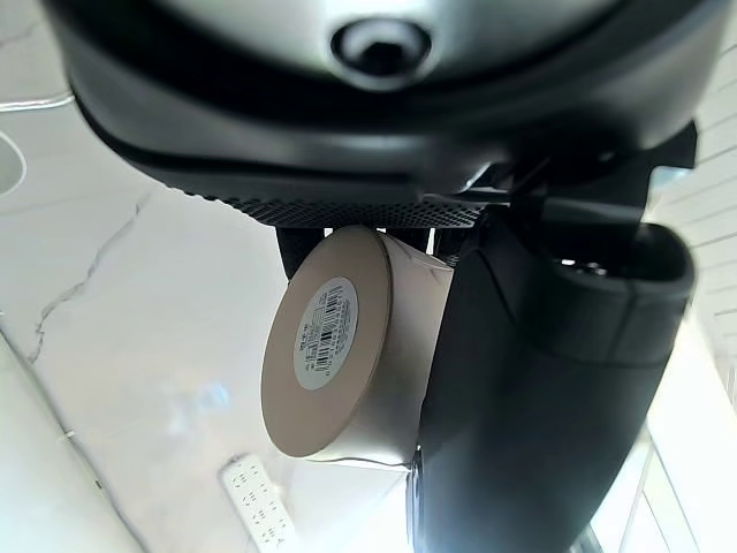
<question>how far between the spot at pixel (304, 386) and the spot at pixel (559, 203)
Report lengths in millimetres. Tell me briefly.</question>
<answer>Somewhere around 77 mm.</answer>
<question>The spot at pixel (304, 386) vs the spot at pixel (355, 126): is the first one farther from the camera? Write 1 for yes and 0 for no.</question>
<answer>1</answer>
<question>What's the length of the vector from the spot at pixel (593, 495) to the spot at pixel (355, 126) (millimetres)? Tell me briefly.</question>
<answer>I get 73 mm.</answer>
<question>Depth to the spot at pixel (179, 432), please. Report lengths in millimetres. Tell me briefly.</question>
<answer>Its depth is about 619 mm.</answer>
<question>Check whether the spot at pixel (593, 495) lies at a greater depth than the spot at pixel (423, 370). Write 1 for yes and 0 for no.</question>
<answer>0</answer>
